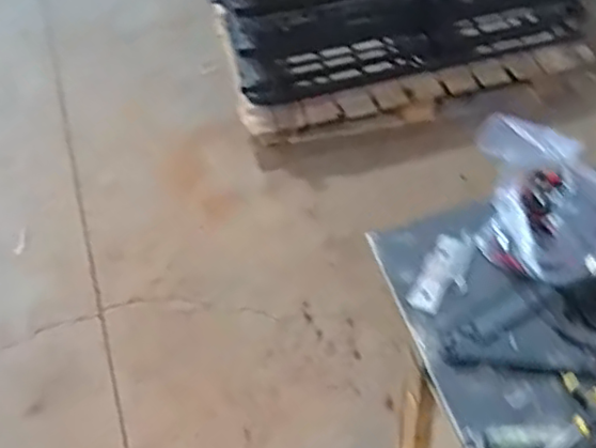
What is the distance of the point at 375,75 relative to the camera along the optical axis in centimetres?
214.3

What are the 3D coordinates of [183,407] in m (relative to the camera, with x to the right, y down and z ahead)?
(-0.273, 0.439, 1.621)

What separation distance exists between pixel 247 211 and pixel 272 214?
0.242 feet

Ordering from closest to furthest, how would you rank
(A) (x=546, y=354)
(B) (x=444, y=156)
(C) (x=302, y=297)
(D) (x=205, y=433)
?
(A) (x=546, y=354), (D) (x=205, y=433), (C) (x=302, y=297), (B) (x=444, y=156)

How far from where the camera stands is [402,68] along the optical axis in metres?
2.160

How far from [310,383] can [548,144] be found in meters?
0.911

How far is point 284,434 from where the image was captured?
155.2 cm

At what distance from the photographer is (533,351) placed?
2.626ft

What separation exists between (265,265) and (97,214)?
0.507m

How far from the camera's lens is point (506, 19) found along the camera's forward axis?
216.6cm

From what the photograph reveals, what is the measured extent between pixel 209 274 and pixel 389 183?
1.962ft

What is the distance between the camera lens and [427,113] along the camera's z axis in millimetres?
2125

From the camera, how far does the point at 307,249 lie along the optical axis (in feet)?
6.195

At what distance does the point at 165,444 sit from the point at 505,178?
1067 mm

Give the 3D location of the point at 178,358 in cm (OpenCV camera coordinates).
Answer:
(-29.8, 33.8, 170.6)

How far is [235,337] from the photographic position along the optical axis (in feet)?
5.680

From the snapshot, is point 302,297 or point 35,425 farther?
point 302,297

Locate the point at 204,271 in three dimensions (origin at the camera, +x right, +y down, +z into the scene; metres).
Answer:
(-0.258, 0.131, 1.888)

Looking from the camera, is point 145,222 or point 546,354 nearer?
point 546,354

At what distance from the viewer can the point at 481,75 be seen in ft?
7.115

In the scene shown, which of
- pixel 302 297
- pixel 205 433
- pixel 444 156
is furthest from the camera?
pixel 444 156

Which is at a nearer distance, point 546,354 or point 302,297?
point 546,354

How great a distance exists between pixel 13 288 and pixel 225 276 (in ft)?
1.987
